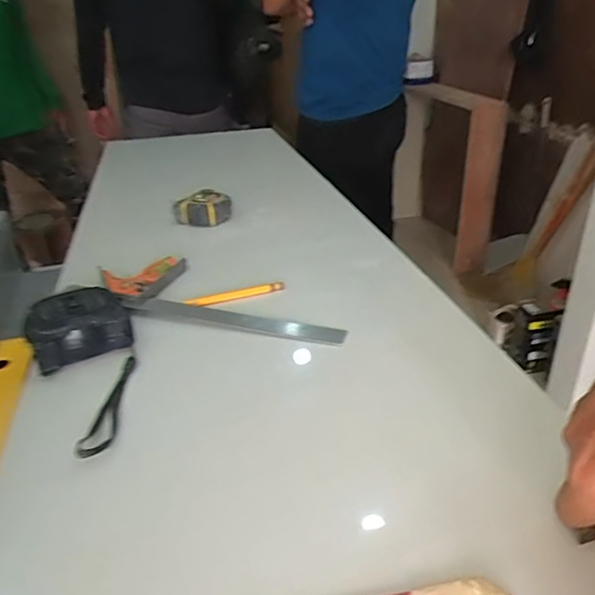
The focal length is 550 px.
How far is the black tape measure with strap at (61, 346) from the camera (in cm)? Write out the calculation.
Edge pixels: (44, 297), (108, 447)
Physical size ≈ 13.0 cm
Size in pixels = sqrt((108 - 44)^2 + (447 - 297)^2) = 163 px
Distance from the camera = focal length * physical size / size in pixels = 550 * 13.0 / 163 = 43.9 cm
